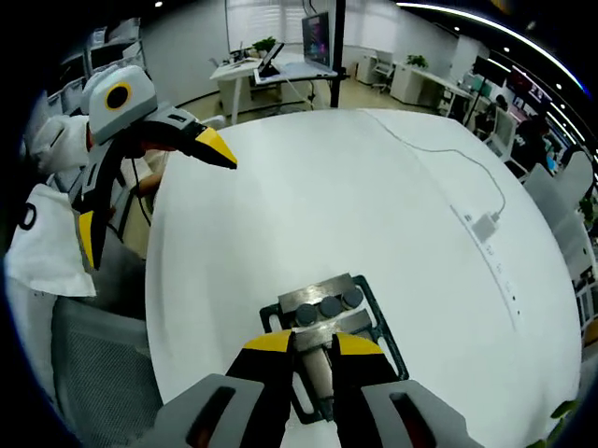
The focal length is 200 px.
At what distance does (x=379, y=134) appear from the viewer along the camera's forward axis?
1.472ft

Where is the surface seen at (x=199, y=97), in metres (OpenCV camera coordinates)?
(-2.221, -2.864, 2.816)

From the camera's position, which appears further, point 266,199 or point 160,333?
point 266,199

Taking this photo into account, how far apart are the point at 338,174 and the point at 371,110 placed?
39.7 centimetres

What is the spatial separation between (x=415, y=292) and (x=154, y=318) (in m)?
0.369

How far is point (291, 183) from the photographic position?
1.103 feet

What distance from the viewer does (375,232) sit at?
0.285 metres

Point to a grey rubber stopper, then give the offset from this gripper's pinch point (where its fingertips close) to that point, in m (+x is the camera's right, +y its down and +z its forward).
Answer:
[329, 306], offset (0.014, -0.001, 0.040)

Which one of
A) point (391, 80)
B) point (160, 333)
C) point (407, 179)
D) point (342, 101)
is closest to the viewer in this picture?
point (160, 333)

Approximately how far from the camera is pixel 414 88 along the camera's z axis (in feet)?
7.805

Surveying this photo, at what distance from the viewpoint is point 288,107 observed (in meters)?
2.214

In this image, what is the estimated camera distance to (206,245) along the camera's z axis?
26.8 cm

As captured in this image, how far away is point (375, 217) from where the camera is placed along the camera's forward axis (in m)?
0.300

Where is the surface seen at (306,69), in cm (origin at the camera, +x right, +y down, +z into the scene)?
(-0.9, -61.8, 53.1)

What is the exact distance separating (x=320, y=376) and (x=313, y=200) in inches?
9.90

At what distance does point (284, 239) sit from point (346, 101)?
122.07 inches

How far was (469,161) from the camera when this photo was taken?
440 millimetres

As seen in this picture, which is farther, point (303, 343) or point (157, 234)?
point (157, 234)
